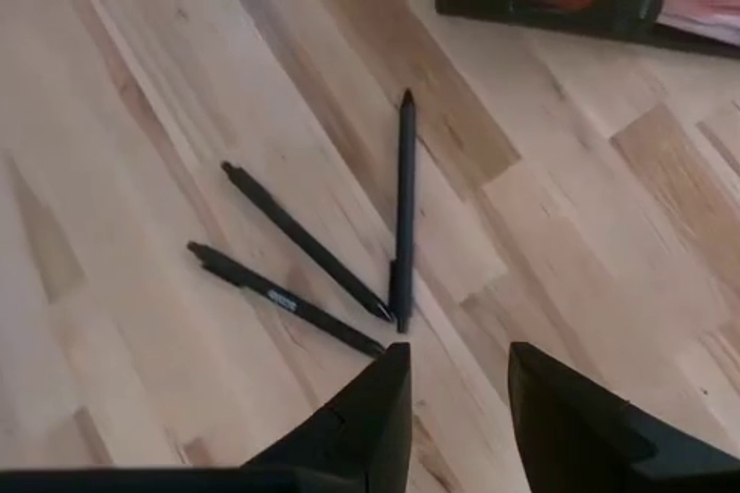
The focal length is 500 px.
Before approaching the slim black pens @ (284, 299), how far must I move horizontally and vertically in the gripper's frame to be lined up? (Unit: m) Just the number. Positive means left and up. +0.089, -0.059
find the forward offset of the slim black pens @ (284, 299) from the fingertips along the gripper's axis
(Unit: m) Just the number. 0.167
